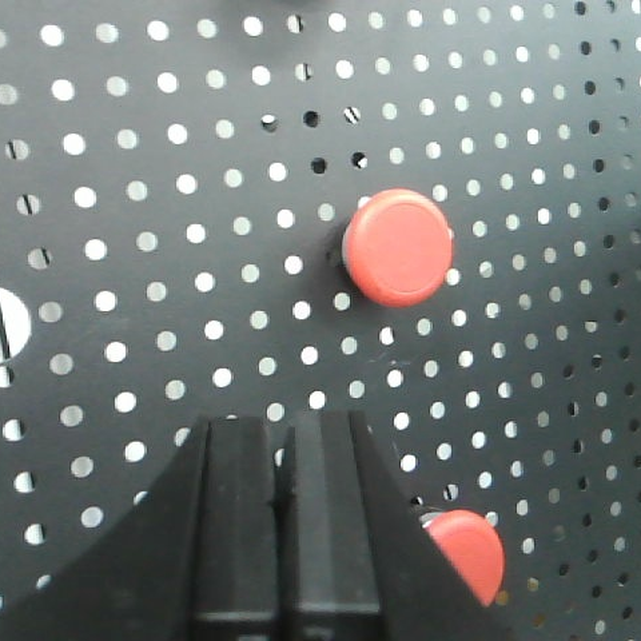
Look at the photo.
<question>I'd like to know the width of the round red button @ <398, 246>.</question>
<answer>3.8 centimetres.</answer>
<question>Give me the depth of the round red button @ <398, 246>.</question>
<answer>21.7 centimetres.</answer>
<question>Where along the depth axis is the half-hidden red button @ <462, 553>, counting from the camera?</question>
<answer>22.8 centimetres.</answer>
